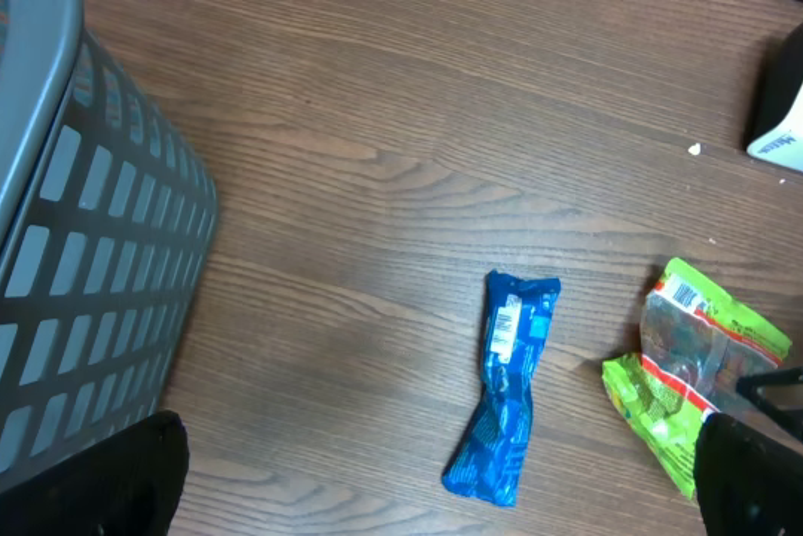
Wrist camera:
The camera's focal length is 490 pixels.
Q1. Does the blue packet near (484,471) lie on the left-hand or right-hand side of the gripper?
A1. right

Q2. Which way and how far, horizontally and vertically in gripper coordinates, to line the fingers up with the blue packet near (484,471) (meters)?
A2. 0.039 m to the right, then 0.240 m down

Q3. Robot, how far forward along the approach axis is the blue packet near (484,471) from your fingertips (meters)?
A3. 0.203 m

